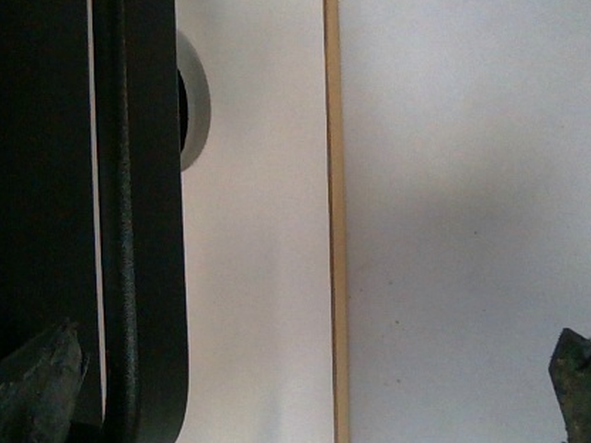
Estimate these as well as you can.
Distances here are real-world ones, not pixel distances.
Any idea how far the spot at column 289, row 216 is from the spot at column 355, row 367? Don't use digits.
Eight centimetres
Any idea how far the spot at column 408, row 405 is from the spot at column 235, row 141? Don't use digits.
Thirteen centimetres
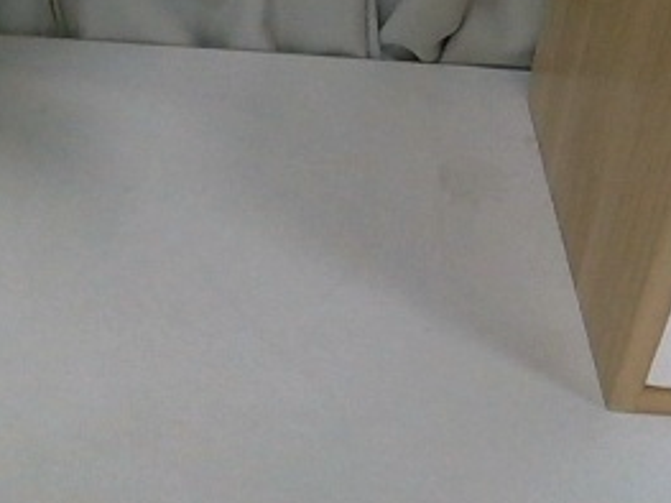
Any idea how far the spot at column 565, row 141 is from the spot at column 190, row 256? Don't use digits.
Twenty centimetres
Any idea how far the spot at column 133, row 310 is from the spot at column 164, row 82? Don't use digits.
Twenty-one centimetres
